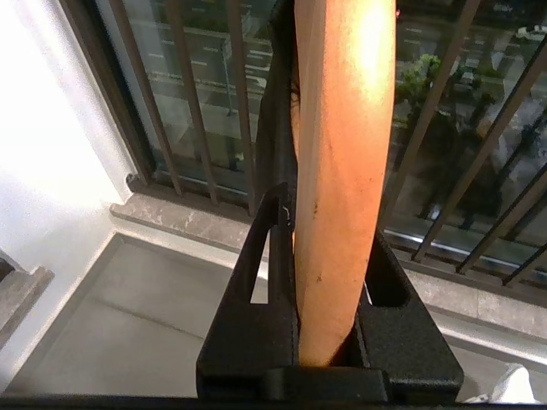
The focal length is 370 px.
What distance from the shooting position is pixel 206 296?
1399 mm

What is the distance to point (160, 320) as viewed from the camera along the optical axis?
1.355 meters

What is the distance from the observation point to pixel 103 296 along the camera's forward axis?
1.414 metres

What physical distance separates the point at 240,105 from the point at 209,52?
0.429 ft

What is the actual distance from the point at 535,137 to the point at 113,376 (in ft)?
4.496

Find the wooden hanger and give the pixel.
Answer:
(345, 170)

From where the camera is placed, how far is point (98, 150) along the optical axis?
115.8cm

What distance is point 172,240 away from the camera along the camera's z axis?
55.21 inches

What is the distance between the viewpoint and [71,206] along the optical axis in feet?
3.923

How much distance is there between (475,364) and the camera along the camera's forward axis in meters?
1.234

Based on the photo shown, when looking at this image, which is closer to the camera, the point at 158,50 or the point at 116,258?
the point at 158,50

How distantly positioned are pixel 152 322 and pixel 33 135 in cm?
74.0

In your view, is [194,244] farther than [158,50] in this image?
Yes

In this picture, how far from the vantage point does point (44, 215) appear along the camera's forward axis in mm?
1114

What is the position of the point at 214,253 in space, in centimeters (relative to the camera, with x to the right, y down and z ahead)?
(-21.5, 17.2, 135.3)

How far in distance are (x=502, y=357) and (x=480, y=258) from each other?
436 mm

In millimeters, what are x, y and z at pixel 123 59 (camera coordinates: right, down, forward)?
(-377, -367, 943)
